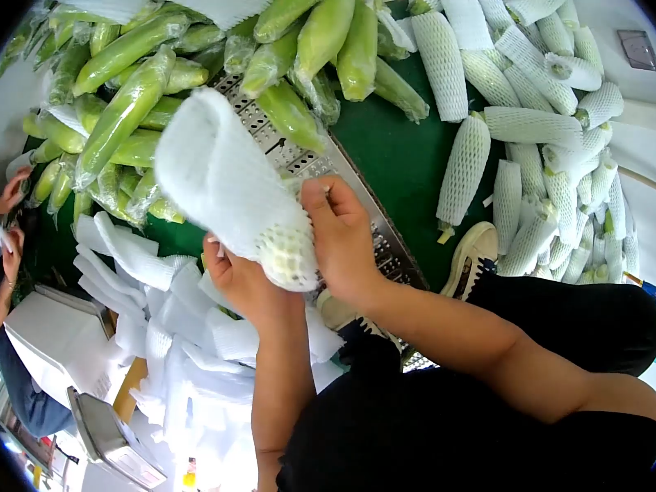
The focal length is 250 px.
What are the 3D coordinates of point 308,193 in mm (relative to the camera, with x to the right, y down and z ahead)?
(-18, -49, 232)

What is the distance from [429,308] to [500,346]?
11.0 centimetres

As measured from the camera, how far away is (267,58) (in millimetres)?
234

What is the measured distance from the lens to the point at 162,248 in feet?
1.433

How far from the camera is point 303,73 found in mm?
236

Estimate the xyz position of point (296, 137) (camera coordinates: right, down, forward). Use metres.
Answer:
(-0.048, -0.162, 0.351)

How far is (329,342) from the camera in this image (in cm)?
45.9

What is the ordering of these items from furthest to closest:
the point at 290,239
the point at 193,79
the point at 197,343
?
the point at 197,343 → the point at 193,79 → the point at 290,239

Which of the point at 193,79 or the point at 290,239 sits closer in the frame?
the point at 290,239

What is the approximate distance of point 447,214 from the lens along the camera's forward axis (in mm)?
431

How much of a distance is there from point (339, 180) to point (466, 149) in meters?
0.289

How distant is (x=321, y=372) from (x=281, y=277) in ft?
1.158

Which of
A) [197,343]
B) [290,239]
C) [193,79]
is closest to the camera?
[290,239]

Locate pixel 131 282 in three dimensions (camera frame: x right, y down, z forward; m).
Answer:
(-0.437, 0.080, 0.430)

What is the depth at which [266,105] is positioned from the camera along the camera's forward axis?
0.323m

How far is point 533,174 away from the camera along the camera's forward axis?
1.276 ft

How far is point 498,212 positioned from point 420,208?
0.616 ft

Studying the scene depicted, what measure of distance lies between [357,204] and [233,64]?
232 mm

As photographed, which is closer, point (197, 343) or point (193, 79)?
point (193, 79)

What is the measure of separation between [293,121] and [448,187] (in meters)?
0.295

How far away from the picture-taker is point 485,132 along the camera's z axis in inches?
14.24

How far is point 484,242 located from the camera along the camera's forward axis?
1.480 feet
